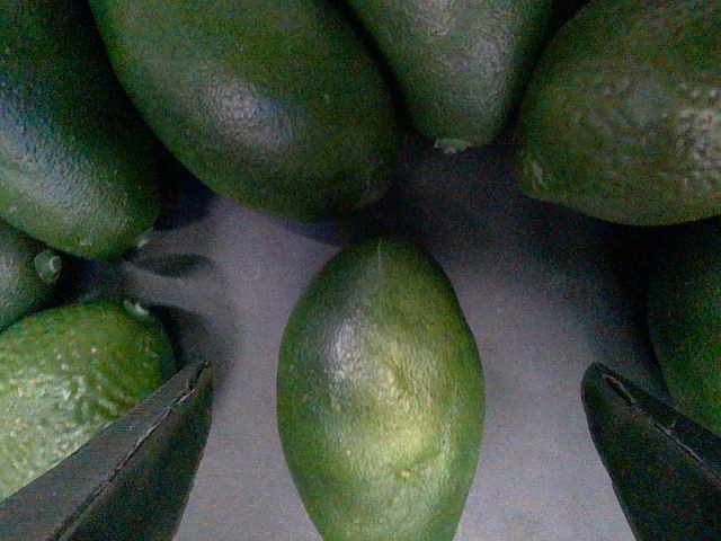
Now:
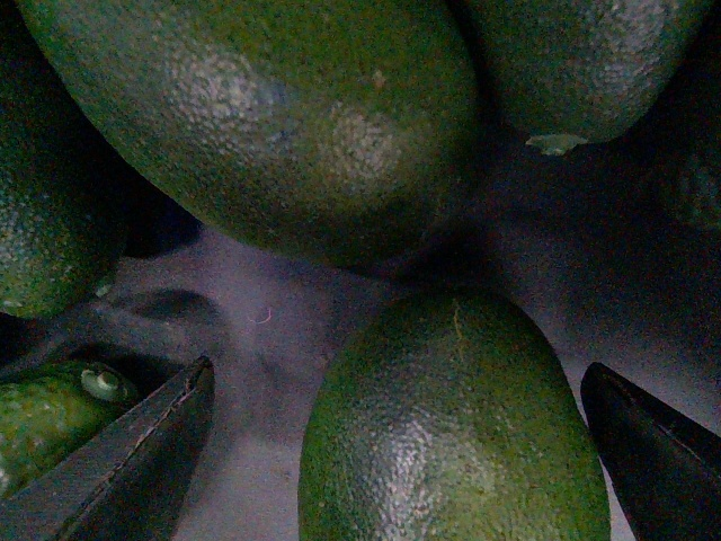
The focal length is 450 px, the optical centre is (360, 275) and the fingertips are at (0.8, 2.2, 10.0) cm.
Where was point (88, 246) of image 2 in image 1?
[138, 207]
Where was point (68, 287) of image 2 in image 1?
[123, 235]
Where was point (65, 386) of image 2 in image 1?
[113, 305]
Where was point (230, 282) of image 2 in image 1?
[230, 248]
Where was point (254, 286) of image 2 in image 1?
[247, 251]
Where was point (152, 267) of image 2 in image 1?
[171, 237]
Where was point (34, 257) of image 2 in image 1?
[105, 211]
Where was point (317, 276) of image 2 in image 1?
[294, 244]
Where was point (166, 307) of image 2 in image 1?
[181, 269]
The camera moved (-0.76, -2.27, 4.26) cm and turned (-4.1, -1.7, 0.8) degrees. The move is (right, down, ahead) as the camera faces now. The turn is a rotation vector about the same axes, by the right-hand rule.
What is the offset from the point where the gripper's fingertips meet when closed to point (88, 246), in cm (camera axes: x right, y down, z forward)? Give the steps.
In image 1: (138, 207)
Lens distortion: small
Corrected for the turn = (138, 207) rotated by (4.1, 1.7, -0.8) degrees = (150, 178)
Disparity in y = 178 − 246 = -68 px
Pixels from centre = 178 − 275 = -97 px
Depth = (focal length × move down − pixels from centre × move ahead) ÷ disparity = (450 × (-2.27) − (-97) × 4.26) ÷ (-68) = (-1021.5 − (-413.22)) ÷ (-68) = -608.28 ÷ (-68) = 8.9 cm
Right of the camera = (x − centre x) × depth ÷ focal length = (88 − 360) × 8.9 ÷ 450 = -5.4 cm
Down from the camera = (y − centre y) × depth ÷ focal length = (246 − 275) × 8.9 ÷ 450 = -0.6 cm
From the fingertips = (right, down, depth) − fingertips = (-5.4, -0.6, 8.9) − (0.8, 2.2, 10.0) = (-6.2, -2.8, -1.1) cm
If I closed now, would that point be between the fingertips? no
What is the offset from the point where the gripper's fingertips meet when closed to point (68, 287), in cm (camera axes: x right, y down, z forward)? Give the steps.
In image 1: (123, 235)
Lens distortion: small
Corrected for the turn = (123, 235) rotated by (4.1, 1.7, -0.8) degrees = (137, 206)
Disparity in y = 206 − 287 = -81 px
Pixels from centre = 206 − 275 = -69 px
Depth = (focal length × move down − pixels from centre × move ahead) ÷ disparity = (450 × (-2.27) − (-69) × 4.26) ÷ (-81) = (-1021.5 − (-293.94)) ÷ (-81) = -727.56 ÷ (-81) = 9.0 cm
Right of the camera = (x − centre x) × depth ÷ focal length = (68 − 360) × 9.0 ÷ 450 = -5.8 cm
Down from the camera = (y − centre y) × depth ÷ focal length = (287 − 275) × 9.0 ÷ 450 = 0.2 cm
From the fingertips = (right, down, depth) − fingertips = (-5.8, 0.2, 9.0) − (0.8, 2.2, 10.0) = (-6.6, -2.0, -1.0) cm
If I closed now, would that point be between the fingertips? no
